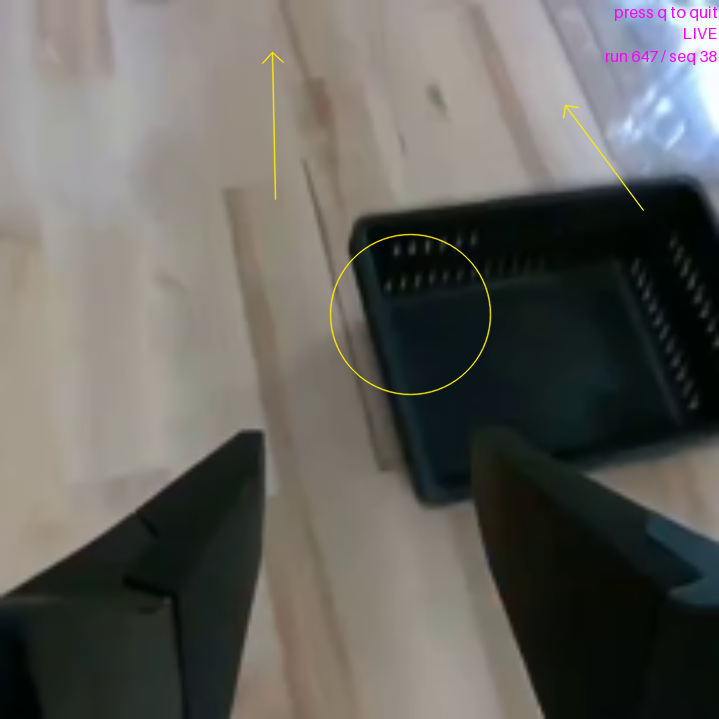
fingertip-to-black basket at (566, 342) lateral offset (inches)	right: 3.9
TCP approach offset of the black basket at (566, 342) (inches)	7.3
